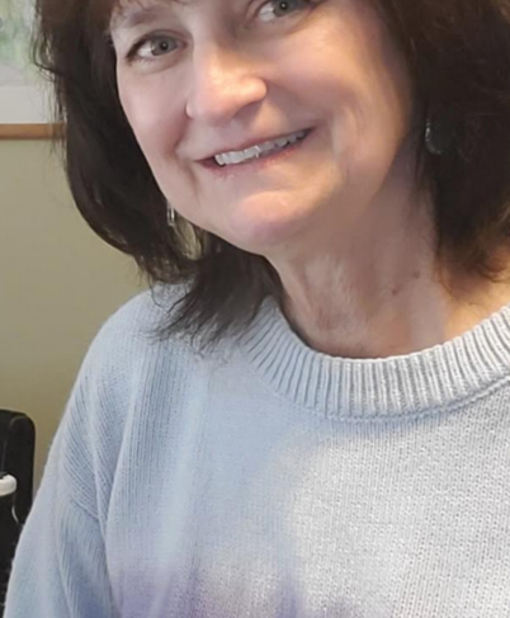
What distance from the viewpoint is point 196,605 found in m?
0.89

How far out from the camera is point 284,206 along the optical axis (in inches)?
30.7

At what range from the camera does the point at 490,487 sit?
2.65ft

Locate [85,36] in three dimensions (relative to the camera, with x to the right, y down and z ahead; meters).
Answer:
(-0.11, -0.17, 0.86)

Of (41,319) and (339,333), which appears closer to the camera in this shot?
(339,333)

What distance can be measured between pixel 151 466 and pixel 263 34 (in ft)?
1.07

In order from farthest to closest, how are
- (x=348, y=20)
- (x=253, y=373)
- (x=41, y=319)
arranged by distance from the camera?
(x=41, y=319) → (x=253, y=373) → (x=348, y=20)

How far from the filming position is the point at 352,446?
859 mm

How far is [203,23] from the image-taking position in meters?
0.76

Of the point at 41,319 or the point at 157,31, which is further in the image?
the point at 41,319

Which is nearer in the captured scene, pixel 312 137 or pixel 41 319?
pixel 312 137

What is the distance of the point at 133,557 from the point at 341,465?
168 millimetres

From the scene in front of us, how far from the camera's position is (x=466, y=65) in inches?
32.5

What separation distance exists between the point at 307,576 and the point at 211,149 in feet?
0.90

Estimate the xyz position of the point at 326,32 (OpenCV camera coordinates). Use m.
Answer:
(0.04, -0.16, 0.77)

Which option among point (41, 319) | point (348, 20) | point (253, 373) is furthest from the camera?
point (41, 319)

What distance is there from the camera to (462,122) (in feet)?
2.79

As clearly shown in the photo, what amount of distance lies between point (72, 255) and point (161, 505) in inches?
51.3

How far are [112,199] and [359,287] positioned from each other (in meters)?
0.20

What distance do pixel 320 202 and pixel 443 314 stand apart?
0.13 metres

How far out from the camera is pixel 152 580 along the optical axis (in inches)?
35.9

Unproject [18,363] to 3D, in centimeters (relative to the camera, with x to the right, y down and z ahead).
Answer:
(-38, 9, 222)

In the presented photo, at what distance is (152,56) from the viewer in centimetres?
81
